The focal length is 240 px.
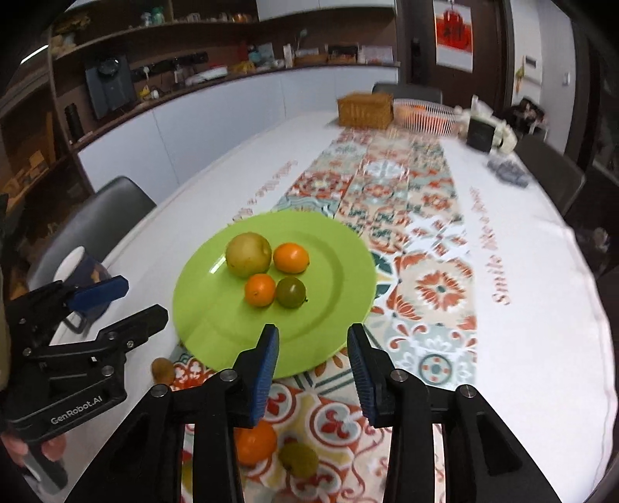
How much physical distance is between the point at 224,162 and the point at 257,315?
19.46 inches

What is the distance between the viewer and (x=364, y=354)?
93 mm

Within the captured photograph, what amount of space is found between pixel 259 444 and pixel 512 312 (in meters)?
0.28

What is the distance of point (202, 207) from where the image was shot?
401 mm

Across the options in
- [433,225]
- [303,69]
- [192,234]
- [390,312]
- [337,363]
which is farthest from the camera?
[303,69]

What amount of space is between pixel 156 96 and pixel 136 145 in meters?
0.47

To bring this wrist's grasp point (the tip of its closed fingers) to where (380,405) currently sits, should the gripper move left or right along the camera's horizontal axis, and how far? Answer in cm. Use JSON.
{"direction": "right", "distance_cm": 2.1}

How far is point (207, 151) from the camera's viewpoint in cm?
107.7

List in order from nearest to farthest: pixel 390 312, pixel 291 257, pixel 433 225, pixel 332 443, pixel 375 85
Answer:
pixel 332 443 < pixel 390 312 < pixel 291 257 < pixel 433 225 < pixel 375 85

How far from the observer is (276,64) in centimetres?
138.5

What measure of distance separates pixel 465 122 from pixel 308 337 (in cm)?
81.2

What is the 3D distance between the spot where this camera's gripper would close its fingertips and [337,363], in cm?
8.2

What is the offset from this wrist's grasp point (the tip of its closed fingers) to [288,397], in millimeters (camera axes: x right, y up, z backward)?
(-22, -72, -47)

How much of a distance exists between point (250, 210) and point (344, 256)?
194 millimetres

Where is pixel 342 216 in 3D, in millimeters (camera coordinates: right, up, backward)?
(42, 72, -332)

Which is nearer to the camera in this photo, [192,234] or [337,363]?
[337,363]

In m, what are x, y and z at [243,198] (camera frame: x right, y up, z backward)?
(-0.125, 0.122, -0.401)

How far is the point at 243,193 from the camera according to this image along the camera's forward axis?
0.41 metres

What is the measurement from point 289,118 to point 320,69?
99.0 centimetres

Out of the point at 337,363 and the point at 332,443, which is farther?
the point at 337,363

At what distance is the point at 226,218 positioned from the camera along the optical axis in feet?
1.19

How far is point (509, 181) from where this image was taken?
0.38m

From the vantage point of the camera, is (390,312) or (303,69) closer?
(390,312)

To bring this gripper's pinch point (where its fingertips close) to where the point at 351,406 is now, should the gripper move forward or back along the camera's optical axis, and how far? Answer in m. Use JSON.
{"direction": "forward", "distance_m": 0.037}

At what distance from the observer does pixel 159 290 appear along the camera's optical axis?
271mm

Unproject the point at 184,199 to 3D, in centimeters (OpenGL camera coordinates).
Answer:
(-27.4, 14.4, -44.1)

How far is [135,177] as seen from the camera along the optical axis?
2.436 feet
